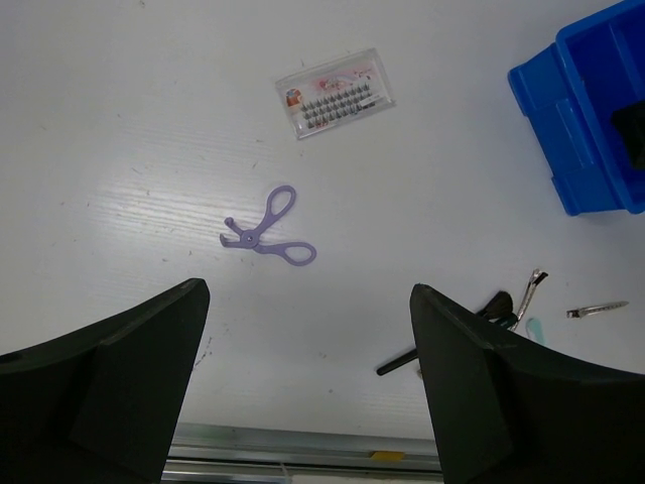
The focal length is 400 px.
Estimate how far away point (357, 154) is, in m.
0.43
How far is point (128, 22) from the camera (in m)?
0.39
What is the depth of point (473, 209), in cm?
45.2
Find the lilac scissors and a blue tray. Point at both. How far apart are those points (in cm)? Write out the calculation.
Lilac scissors: at (249, 237), depth ≈ 40.8 cm
Blue tray: at (569, 90), depth ≈ 38.9 cm
Gap in the image plane ≈ 35.2 cm
Depth gap = 40.8 - 38.9 = 1.9 cm
Distance = sqrt(gap in the image plane^2 + depth gap^2) = sqrt(35.2^2 + 1.9^2) = 35.3 cm
